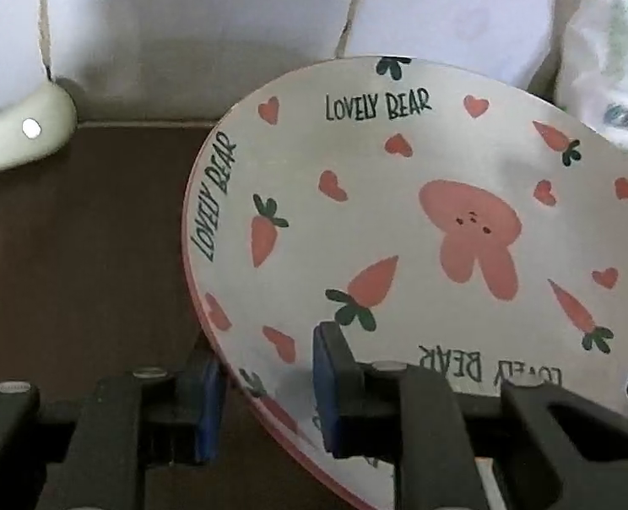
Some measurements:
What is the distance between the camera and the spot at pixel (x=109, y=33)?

Approx. 28.1cm.

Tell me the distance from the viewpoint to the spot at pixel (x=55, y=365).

Approx. 23.4cm.

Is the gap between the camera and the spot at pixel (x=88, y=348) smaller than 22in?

Yep.

